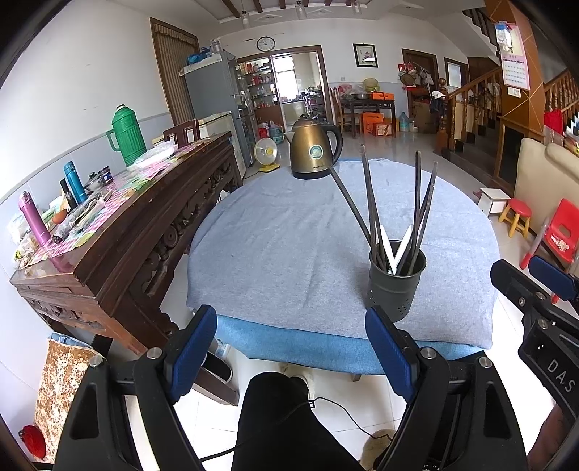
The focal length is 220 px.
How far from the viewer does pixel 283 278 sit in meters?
0.422

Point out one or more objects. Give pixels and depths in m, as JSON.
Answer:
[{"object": "grey-blue cloth", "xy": [290, 236], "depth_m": 0.524}, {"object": "carved wooden sideboard", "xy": [119, 232], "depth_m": 0.329}, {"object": "dark grey utensil holder", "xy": [396, 281], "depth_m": 0.249}, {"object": "brass kettle", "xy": [315, 149], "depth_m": 0.714}]

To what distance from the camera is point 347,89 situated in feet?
11.596

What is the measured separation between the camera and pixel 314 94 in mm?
3956

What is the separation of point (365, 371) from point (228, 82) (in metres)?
3.163

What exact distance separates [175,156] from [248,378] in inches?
36.45

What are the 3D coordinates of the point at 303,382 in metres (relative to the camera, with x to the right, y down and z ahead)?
(0.052, 0.476, 0.689)

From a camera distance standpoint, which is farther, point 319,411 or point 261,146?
point 261,146

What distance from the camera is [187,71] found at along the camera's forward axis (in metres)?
2.027

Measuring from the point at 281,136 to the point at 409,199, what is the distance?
3995 millimetres

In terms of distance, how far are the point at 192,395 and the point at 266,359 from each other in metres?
0.773

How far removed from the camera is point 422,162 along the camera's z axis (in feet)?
7.761

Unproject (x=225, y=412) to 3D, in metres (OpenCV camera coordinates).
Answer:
(-0.255, 0.662, 0.696)

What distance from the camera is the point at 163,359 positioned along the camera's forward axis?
68mm

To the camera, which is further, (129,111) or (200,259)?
(129,111)

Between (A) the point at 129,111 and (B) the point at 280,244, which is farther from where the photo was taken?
(A) the point at 129,111

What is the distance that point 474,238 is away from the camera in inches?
15.64

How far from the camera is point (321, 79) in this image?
139.70 inches
